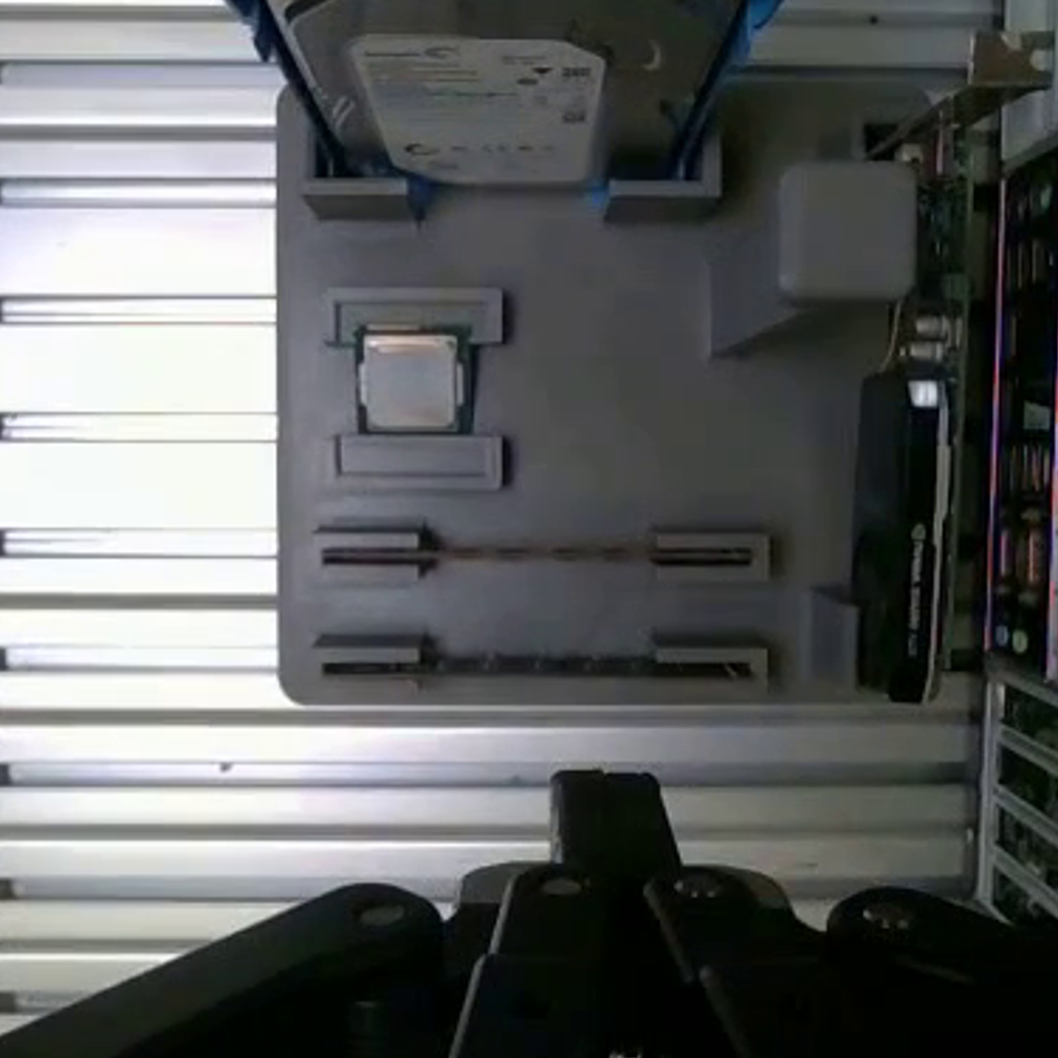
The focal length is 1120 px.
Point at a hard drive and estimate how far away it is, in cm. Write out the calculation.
Position in the image: (483, 80)
Opposite edges: (246, 18), (748, 37)
Apparent span = sqrt((748 - 246)^2 + (37 - 18)^2) = 502 px
True span: about 10.9 cm
Depth = focal length * true span / apparent span = 1120 * 10.9 / 502 = 24.3 cm
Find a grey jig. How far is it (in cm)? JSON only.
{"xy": [607, 421], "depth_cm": 36.8}
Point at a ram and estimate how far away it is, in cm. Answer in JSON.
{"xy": [543, 554], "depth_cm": 36.9}
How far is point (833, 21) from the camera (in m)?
0.371
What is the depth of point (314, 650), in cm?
35.4
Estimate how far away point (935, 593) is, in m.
0.298
